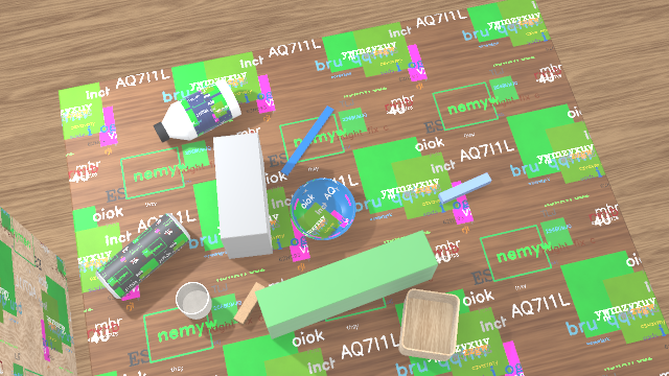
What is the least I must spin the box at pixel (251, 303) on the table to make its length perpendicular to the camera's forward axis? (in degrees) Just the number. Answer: 60
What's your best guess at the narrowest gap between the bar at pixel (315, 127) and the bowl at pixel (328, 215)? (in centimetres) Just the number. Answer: 3.9
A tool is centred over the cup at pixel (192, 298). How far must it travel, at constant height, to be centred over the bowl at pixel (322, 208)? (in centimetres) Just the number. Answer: 22.7
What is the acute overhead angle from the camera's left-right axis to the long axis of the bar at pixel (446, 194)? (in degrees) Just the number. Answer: 25
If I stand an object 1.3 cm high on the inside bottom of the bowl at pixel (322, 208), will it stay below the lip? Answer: Yep.
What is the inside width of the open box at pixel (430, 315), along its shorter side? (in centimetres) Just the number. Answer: 6.9
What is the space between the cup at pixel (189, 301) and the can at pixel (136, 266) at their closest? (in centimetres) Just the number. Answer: 5.1
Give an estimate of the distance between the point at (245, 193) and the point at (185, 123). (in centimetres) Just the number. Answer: 16.7
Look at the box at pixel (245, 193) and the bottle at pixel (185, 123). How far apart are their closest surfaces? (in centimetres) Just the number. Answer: 4.9
